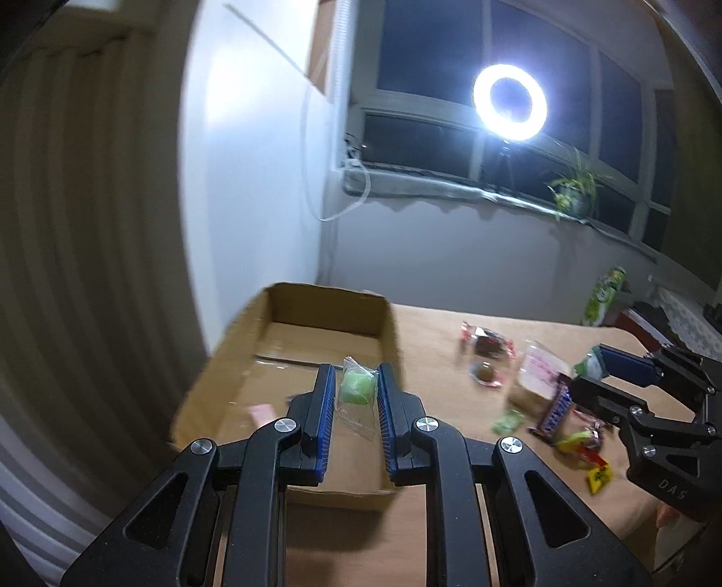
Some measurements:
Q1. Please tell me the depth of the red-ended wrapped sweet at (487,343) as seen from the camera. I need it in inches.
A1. 14.0 inches.

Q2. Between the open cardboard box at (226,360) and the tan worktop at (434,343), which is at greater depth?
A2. The tan worktop.

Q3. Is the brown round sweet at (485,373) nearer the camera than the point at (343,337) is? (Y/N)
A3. Y.

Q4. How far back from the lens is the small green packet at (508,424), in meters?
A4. 0.249 meters.

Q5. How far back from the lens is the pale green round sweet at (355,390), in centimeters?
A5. 11.1 centimeters.

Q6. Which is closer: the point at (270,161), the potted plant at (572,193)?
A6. The point at (270,161).

